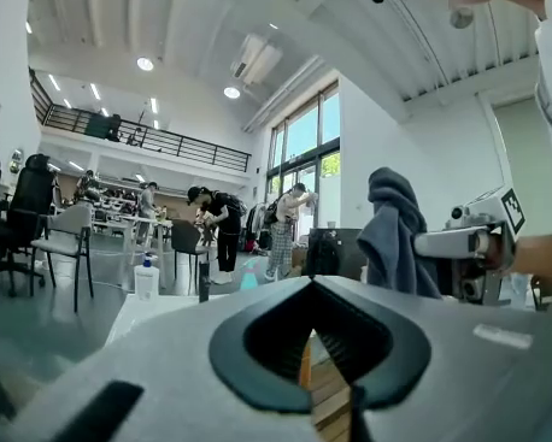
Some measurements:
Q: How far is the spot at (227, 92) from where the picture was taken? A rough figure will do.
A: about 192 inches
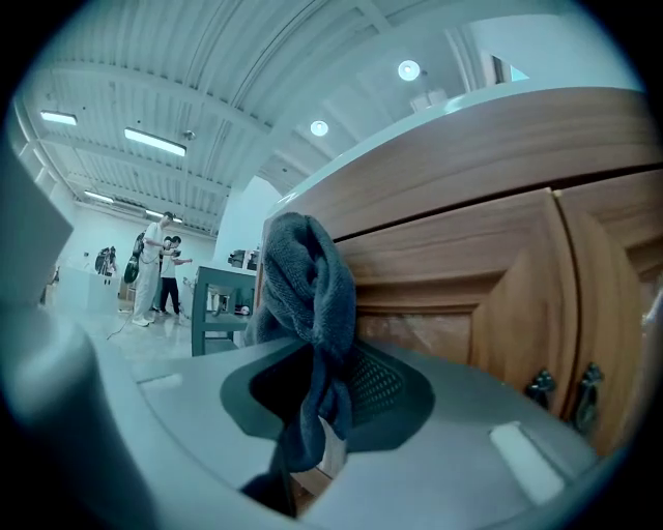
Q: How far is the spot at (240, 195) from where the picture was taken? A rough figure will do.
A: about 116 inches
